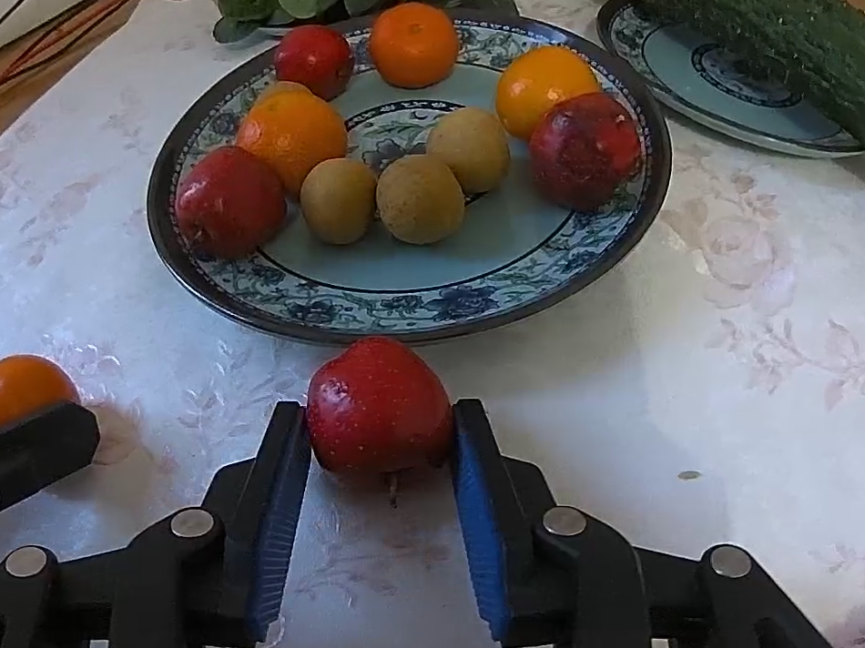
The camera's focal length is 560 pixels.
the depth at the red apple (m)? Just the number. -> 0.106
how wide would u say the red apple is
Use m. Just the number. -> 0.029
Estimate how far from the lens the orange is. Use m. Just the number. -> 0.123
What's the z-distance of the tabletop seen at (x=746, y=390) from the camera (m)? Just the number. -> 0.120
